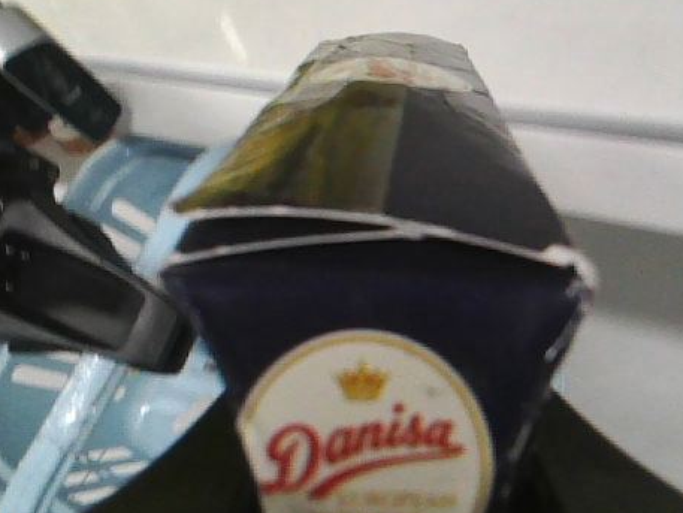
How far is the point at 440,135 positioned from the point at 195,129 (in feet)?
0.868

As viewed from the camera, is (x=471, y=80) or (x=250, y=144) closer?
(x=250, y=144)

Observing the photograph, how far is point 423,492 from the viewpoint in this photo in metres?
0.072

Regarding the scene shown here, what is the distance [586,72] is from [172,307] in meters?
0.168

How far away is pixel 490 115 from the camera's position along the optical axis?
11.2 cm

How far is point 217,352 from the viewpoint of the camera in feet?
0.238

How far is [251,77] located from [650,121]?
164mm

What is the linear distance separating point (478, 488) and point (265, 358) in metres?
0.025

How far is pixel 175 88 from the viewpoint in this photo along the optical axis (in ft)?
1.094

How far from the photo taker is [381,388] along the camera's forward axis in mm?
69

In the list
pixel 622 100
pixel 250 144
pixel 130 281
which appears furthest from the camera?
pixel 130 281

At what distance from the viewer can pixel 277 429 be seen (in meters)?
0.073

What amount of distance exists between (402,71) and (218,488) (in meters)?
0.074

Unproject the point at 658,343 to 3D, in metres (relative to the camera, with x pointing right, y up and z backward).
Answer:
(0.224, -0.061, -0.520)

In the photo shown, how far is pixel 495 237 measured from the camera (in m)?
0.070

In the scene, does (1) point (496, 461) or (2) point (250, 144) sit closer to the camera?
(1) point (496, 461)

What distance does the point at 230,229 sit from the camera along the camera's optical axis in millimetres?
72

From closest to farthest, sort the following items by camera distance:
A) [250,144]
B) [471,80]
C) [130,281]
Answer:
[250,144]
[471,80]
[130,281]

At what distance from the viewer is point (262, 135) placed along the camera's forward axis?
0.326ft

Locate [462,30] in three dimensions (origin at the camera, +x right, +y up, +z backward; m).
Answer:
(0.050, 0.093, -0.294)

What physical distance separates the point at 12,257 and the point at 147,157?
0.435ft

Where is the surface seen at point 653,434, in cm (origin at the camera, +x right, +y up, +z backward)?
(20.2, -11.5, -48.0)
